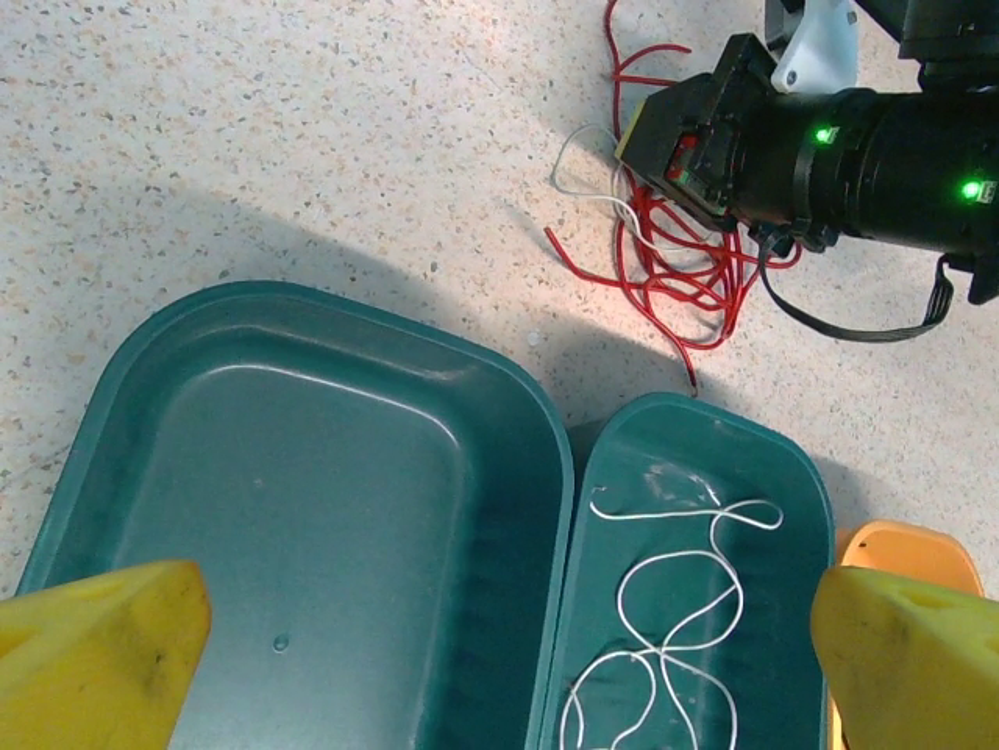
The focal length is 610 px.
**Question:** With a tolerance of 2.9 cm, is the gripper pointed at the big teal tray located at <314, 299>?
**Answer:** No

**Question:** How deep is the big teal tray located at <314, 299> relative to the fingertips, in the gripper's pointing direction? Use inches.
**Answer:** 5

